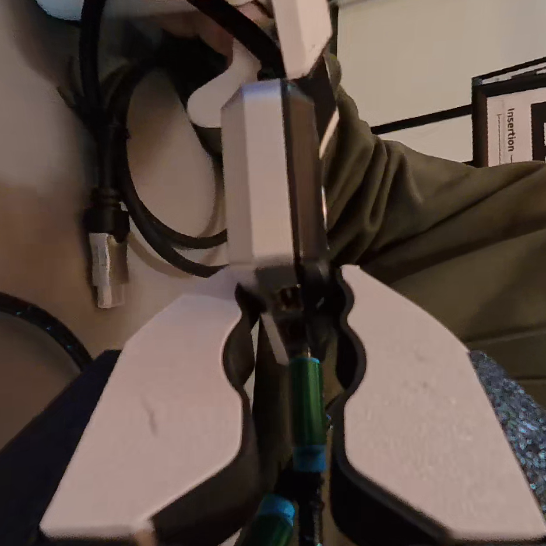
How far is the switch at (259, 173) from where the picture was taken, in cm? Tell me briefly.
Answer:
The z-distance from the camera to the switch at (259, 173) is 9.1 cm.
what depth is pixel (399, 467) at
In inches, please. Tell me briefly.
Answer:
From the lens, pixel (399, 467) is about 2.7 in away.
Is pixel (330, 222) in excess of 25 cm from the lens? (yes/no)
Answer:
yes
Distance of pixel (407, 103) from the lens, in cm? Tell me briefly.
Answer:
Looking through the camera, pixel (407, 103) is about 334.1 cm away.
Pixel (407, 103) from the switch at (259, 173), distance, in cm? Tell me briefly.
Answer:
The segment joining pixel (407, 103) and the switch at (259, 173) has a length of 357.8 cm.
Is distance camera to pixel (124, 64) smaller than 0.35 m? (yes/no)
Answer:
yes
